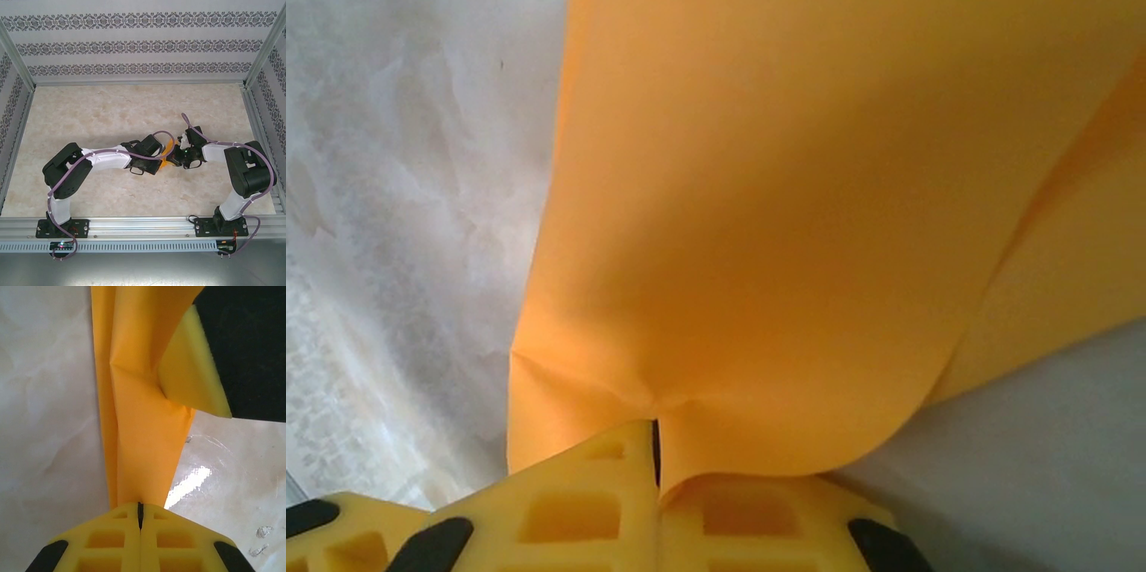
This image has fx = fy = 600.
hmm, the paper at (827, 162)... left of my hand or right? Easy: right.
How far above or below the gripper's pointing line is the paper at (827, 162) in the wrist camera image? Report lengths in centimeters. 5.3 centimeters up relative to the gripper axis.
